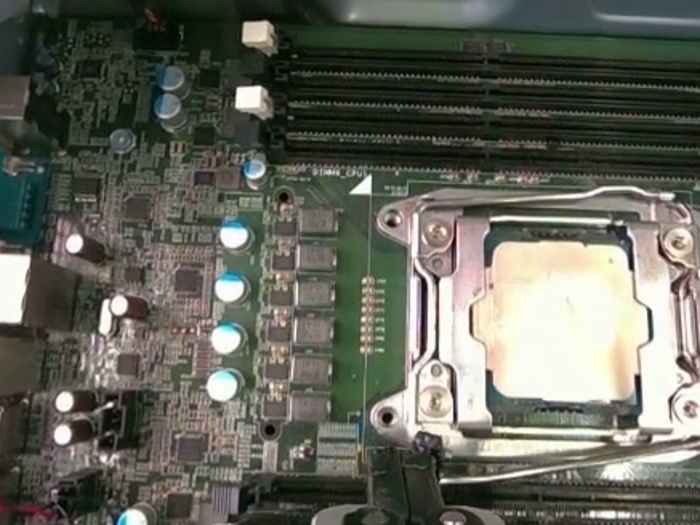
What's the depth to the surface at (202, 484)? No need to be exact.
The depth of the surface at (202, 484) is 7 inches.
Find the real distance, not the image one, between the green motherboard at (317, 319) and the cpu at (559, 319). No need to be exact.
Taking depth into account, the green motherboard at (317, 319) and the cpu at (559, 319) are 3 inches apart.
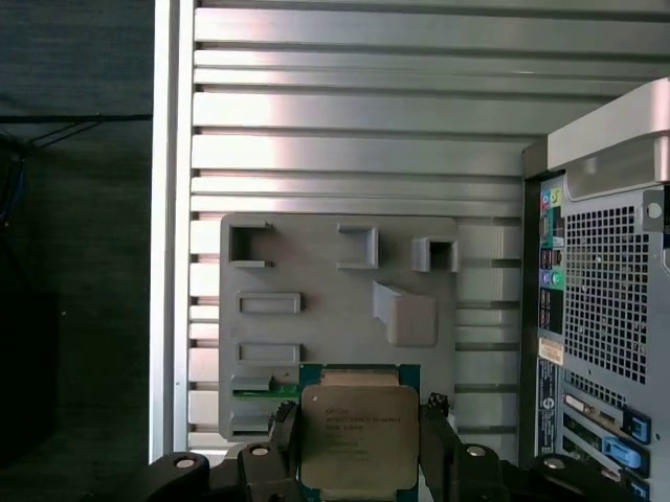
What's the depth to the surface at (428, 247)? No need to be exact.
The depth of the surface at (428, 247) is 14 inches.
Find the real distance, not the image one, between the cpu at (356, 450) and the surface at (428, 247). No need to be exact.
Taking depth into account, the cpu at (356, 450) and the surface at (428, 247) are 9 inches apart.
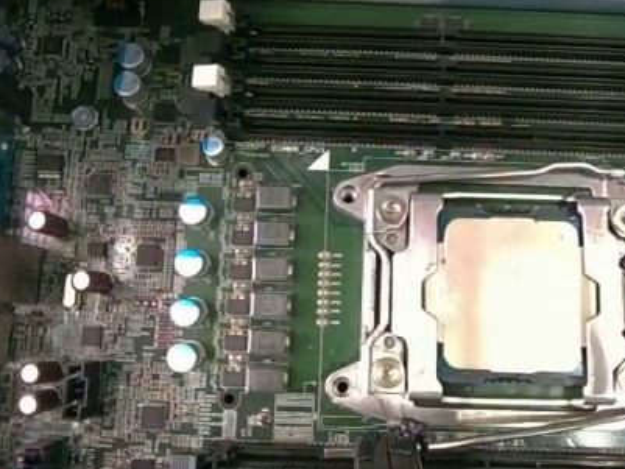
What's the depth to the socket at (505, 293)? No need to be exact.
The depth of the socket at (505, 293) is 7 inches.
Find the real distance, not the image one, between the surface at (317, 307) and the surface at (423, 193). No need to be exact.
Taking depth into account, the surface at (317, 307) and the surface at (423, 193) are 2 inches apart.
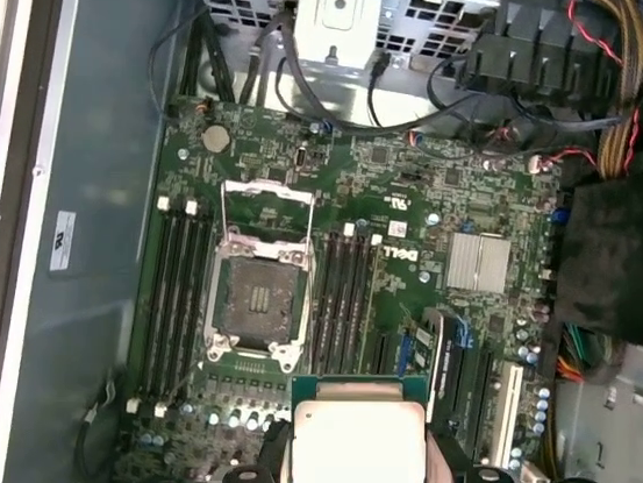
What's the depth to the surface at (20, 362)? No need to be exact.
The depth of the surface at (20, 362) is 8 inches.
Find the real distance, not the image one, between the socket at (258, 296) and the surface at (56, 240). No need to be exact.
Taking depth into account, the socket at (258, 296) and the surface at (56, 240) are 6 inches apart.
